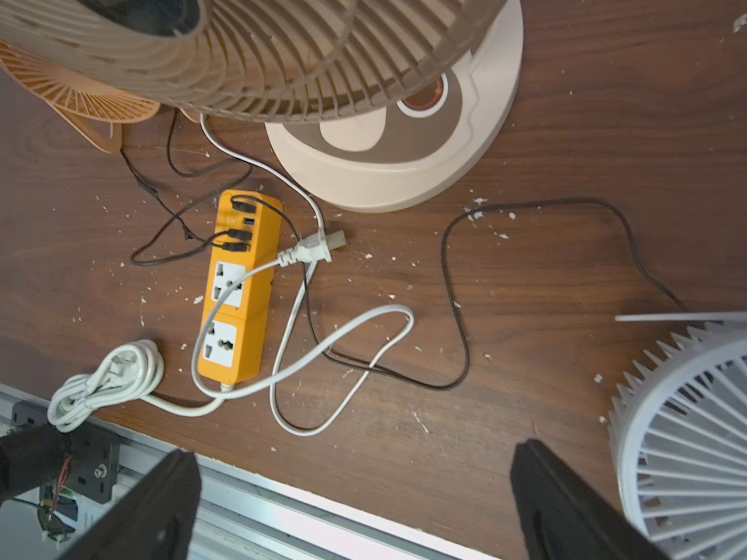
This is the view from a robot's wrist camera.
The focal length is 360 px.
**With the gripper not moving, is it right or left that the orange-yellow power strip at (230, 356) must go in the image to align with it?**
right

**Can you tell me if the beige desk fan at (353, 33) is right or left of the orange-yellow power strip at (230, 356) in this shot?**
right

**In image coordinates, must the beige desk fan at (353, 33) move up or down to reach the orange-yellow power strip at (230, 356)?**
down

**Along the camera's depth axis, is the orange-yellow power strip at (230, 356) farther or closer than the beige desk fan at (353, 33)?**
farther

